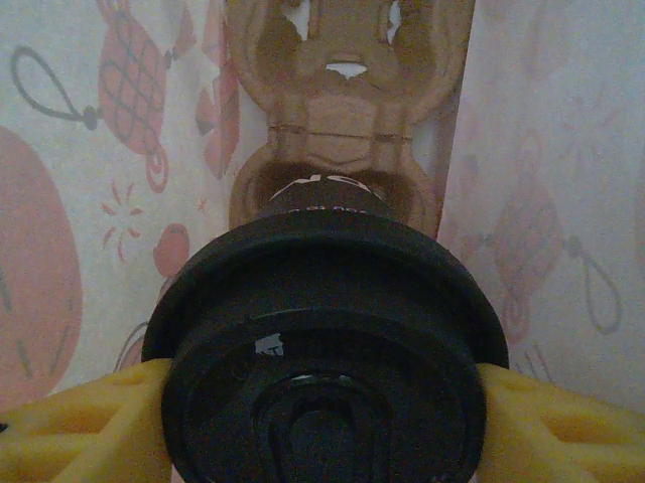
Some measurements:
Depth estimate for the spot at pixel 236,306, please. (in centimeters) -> Maybe 7.3 cm.
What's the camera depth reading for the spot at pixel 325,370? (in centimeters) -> The depth is 7.3 cm.
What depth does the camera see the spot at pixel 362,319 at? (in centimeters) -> Estimated at 6.8 cm.
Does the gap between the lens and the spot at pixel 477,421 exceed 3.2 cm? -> yes
